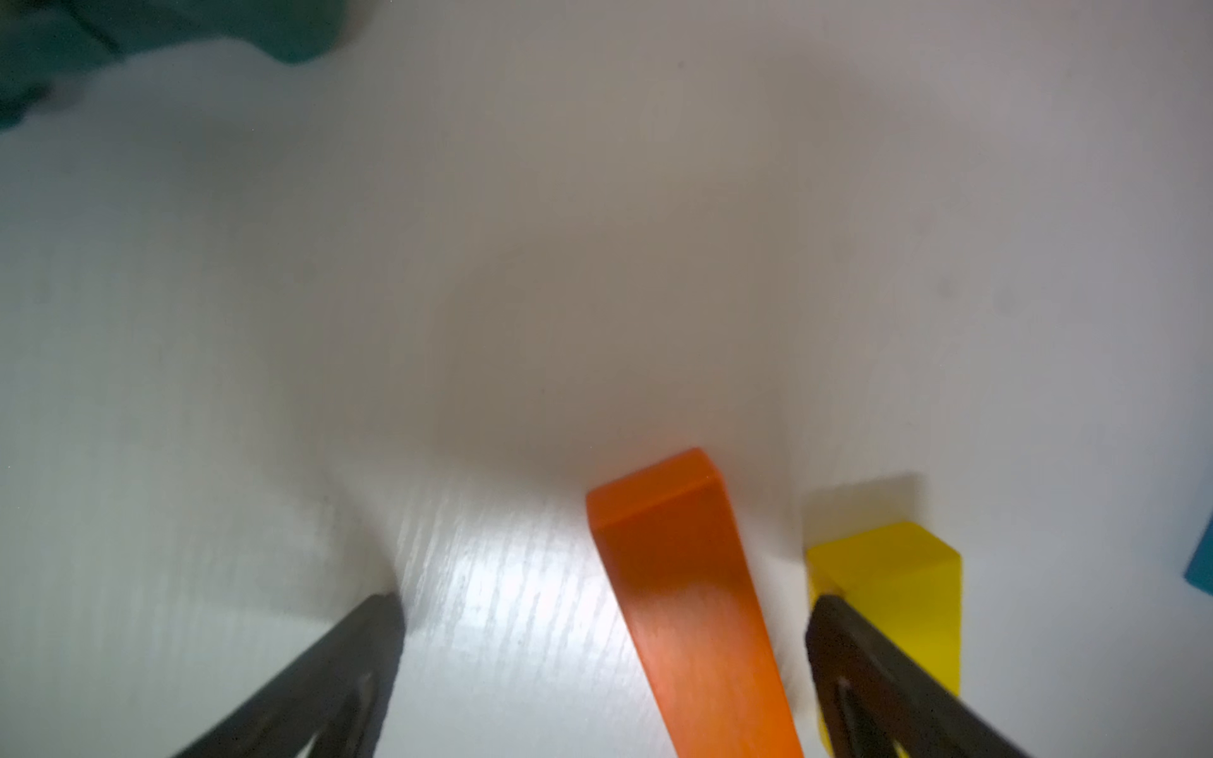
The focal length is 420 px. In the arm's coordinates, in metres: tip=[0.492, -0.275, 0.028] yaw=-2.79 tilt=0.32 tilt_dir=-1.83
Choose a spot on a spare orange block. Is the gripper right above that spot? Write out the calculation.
Spare orange block: pixel (683, 590)
Spot straight below the gripper: (600, 593)
Offset right in the image ≈ 0.015 m
Offset up in the image ≈ 0.011 m
Image right, in the arm's axes = (cos(yaw), sin(yaw)) = (cos(-2.79), sin(-2.79)) = (-0.939, -0.344)
Image up, in the arm's axes = (-sin(yaw), cos(yaw)) = (0.344, -0.939)
Move = offset right × image right + offset up × image up = 0.015 × (-0.939, -0.344) + 0.011 × (0.344, -0.939) = (-0.010, -0.015) m
Goal = tip + move = (0.492, -0.275) + (-0.010, -0.015) = (0.482, -0.290) m
Distance to move = √((-0.010)² + (-0.015)²) = 0.018 m
Lined up (within 0.02 m)? 0.018 < 0.02, so yes
